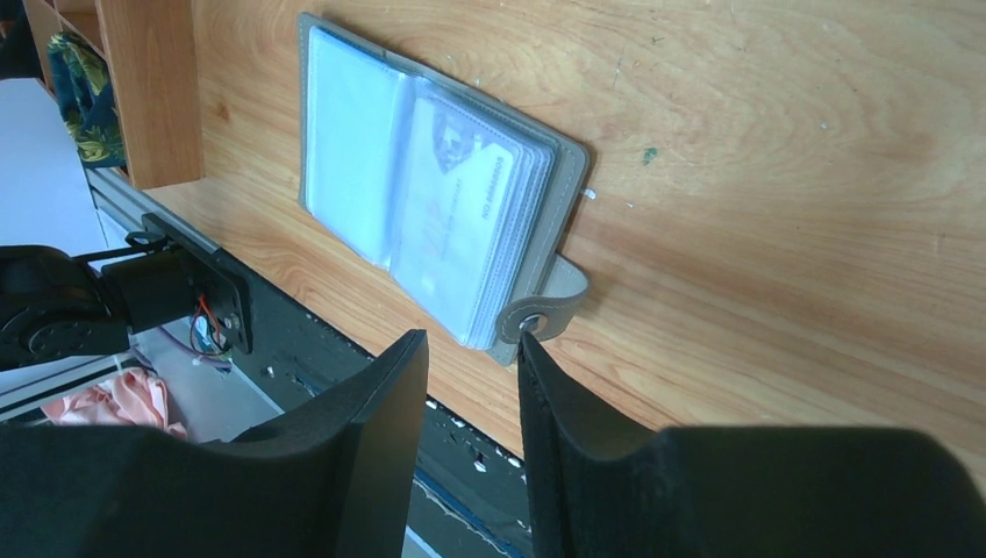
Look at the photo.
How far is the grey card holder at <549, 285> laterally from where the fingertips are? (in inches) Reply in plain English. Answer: The lateral offset of the grey card holder at <549, 285> from the gripper fingertips is 1.2 inches right.
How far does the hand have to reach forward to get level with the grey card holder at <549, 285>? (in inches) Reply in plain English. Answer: The axial distance from the jaws to the grey card holder at <549, 285> is 1.6 inches.
